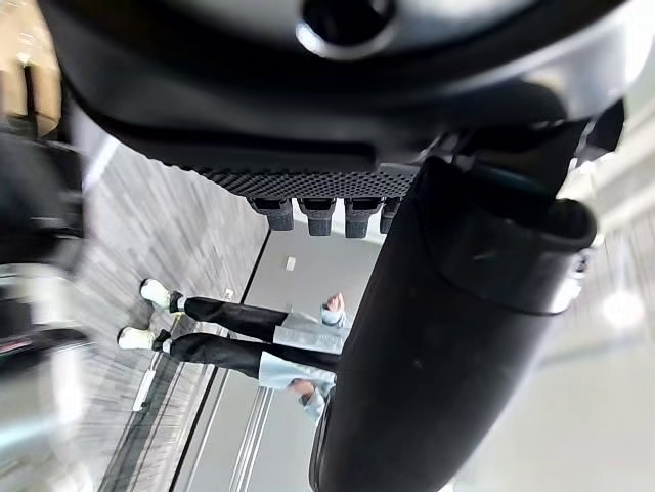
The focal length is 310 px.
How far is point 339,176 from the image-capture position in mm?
81

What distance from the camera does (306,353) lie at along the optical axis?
135.1 centimetres

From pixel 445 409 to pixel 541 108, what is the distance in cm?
6.1

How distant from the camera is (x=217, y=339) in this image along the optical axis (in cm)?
134.6

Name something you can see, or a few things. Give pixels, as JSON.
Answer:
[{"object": "person", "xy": [256, 343]}]

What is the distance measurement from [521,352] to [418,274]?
1.04 inches

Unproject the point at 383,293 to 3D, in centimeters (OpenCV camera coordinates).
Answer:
(0.9, 0.8, 6.7)

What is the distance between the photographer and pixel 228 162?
0.232 feet

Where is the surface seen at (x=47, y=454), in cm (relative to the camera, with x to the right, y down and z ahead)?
(-19.1, 12.7, 19.7)

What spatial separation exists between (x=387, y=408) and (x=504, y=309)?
0.117ft

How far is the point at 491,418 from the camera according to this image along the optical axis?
7.1cm

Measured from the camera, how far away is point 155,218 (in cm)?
132.0

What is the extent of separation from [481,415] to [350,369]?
0.102 feet

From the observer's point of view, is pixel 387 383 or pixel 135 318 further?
pixel 135 318

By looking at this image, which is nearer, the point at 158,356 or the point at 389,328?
the point at 389,328

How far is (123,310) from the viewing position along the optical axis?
1.205 m

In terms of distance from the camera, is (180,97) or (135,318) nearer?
(180,97)

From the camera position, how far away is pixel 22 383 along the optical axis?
0.191 metres
